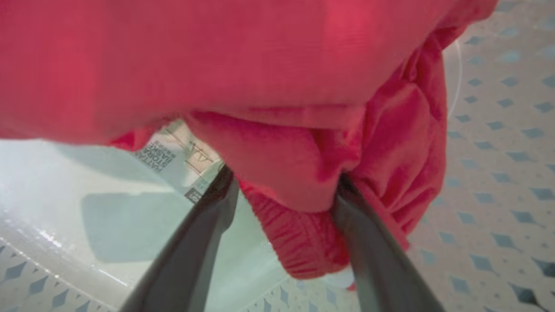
Relative to the camera, the printed label sticker near (166, 154) sits at a depth of 5.0 inches.
Seen from the camera, the spot at pixel (92, 263) lies further off than the spot at pixel (48, 307) by about 1.1 inches.
The distance from the camera to the spot at pixel (511, 287) comes out to 3.2 inches.
